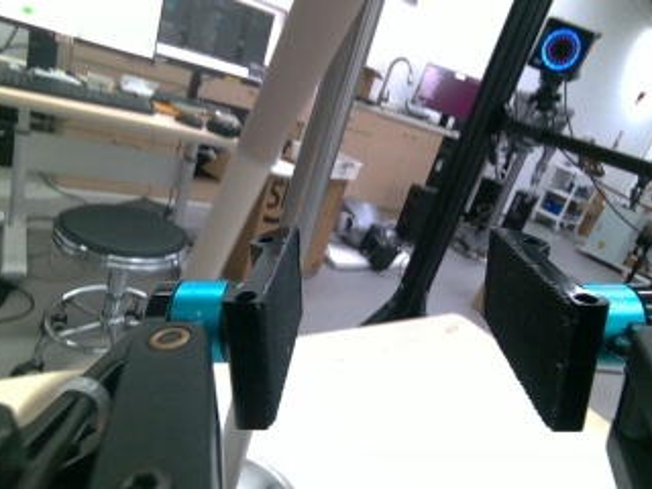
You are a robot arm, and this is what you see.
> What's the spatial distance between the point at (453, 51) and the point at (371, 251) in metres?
2.08
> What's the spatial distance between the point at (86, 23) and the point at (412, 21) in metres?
2.55
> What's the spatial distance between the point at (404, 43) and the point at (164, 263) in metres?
2.91
